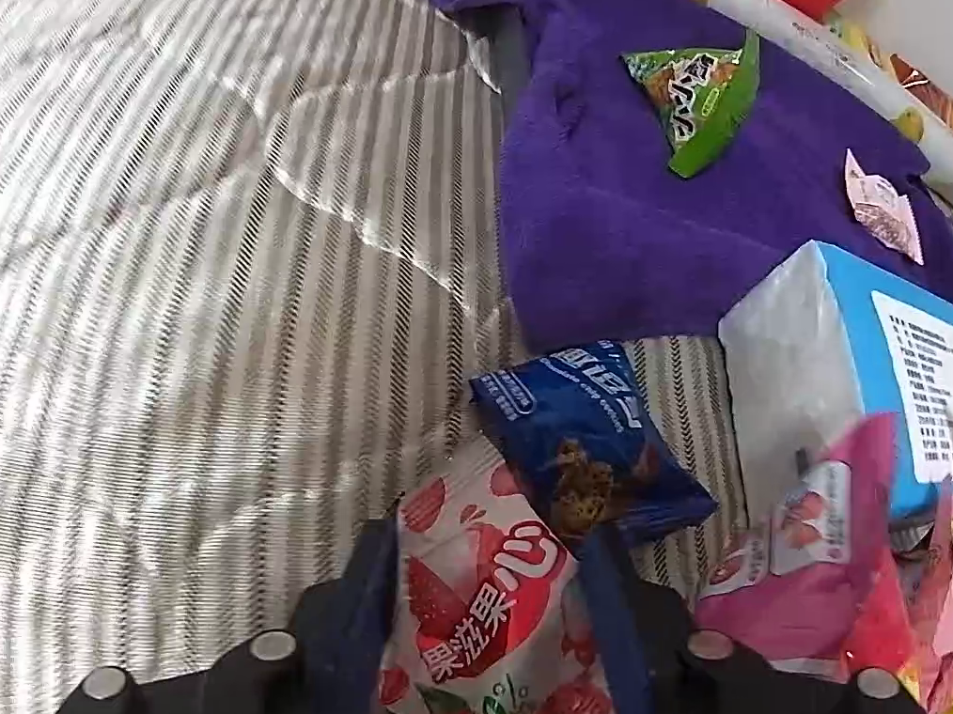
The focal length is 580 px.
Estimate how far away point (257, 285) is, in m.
0.15
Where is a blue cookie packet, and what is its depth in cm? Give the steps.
Location: (570, 421)
Edges: (535, 359), (646, 541)
Span in pixels = sqrt((646 - 535)^2 + (541 - 359)^2) = 213 px
Real span: about 5.7 cm
Distance = focal length * real span / span in pixels = 580 * 5.7 / 213 = 15.5 cm
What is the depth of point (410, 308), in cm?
16.3
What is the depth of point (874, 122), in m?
0.32
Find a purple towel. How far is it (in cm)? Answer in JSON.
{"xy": [611, 247], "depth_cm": 15.5}
